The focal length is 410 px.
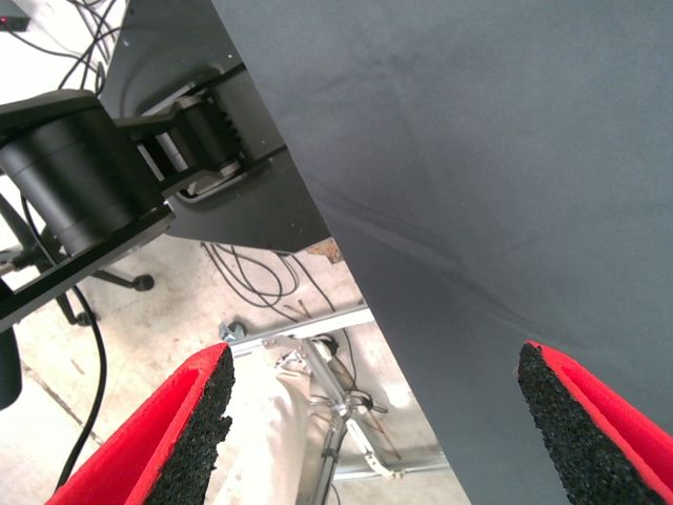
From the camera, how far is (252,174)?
87.9cm

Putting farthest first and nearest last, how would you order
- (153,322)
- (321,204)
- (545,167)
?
(153,322) > (321,204) > (545,167)

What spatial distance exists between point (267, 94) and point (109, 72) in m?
0.829

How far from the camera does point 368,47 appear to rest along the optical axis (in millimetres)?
191

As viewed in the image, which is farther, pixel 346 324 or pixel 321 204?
pixel 346 324

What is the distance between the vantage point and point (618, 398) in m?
0.075

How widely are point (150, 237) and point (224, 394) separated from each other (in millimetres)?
428

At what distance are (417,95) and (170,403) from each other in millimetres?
175

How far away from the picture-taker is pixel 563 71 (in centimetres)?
17.8

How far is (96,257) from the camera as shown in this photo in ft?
1.301

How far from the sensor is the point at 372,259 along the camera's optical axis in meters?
0.243

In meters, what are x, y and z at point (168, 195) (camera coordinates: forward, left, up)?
(0.577, 0.243, 0.092)

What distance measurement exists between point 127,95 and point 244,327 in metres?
0.941

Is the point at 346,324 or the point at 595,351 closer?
the point at 595,351

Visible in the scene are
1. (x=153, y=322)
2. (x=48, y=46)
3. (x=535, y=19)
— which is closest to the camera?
(x=535, y=19)

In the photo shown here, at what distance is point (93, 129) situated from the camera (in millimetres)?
426

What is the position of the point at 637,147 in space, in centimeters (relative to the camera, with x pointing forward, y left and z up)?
(18.5, -13.8, 5.2)

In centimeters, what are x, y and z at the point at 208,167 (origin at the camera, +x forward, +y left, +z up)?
(76.1, 24.5, 17.3)

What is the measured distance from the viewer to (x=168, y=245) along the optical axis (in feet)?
4.855

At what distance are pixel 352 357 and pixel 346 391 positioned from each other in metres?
0.156

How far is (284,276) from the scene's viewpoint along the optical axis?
142.5 cm

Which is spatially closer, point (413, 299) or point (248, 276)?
point (413, 299)

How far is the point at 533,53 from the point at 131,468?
207 millimetres
